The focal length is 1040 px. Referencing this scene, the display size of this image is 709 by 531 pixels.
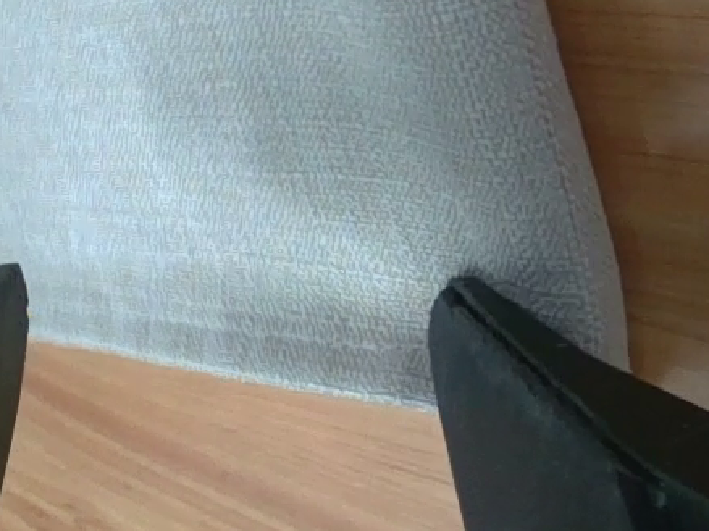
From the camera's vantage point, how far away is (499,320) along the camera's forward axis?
0.419 feet

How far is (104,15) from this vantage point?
17.1cm

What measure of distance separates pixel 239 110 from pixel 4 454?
2.47 inches

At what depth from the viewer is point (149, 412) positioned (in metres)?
0.238

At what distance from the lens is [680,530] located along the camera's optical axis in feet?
0.247

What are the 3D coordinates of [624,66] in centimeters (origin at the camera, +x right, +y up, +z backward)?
(3.0, 2.3, -12.1)

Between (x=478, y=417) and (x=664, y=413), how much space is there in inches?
1.62

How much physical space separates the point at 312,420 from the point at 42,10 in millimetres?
91

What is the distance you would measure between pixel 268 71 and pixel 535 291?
0.164ft

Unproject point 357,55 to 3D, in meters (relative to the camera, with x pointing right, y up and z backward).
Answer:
(0.000, 0.029, -0.141)

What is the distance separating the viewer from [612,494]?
0.088 m

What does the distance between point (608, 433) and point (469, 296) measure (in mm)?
50

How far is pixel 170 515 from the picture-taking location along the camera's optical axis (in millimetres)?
260

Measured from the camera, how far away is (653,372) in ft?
0.467

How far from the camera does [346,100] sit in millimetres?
147

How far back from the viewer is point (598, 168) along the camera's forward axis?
0.430 ft

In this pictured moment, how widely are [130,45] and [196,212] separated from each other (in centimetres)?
3.2

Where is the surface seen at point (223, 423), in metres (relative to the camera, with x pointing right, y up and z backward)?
(-0.028, -0.033, -0.220)
